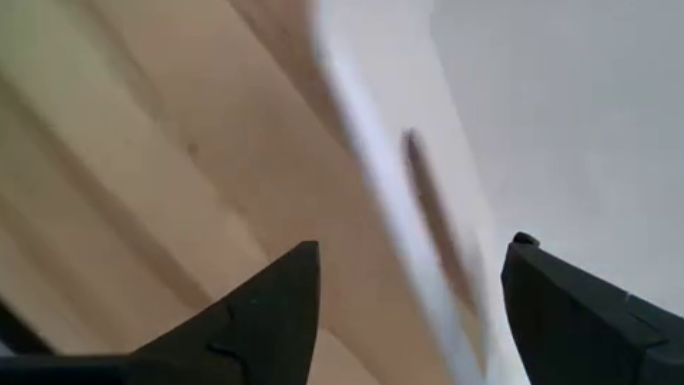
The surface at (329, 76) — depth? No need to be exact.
around 14 centimeters
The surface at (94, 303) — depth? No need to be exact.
around 21 centimeters
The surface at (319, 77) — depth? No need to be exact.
around 14 centimeters
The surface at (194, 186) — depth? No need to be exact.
around 17 centimeters
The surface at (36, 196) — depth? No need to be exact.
around 19 centimeters
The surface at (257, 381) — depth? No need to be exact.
around 6 centimeters
